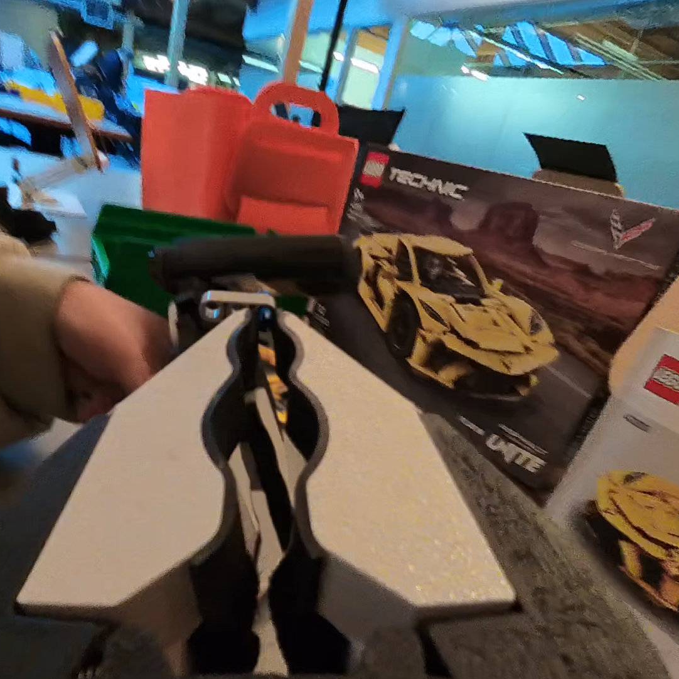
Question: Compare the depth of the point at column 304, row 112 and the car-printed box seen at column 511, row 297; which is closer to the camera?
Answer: car-printed box seen at column 511, row 297

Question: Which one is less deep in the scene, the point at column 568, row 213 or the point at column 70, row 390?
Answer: point at column 70, row 390

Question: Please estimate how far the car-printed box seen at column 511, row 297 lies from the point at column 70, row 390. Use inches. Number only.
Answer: 16.1

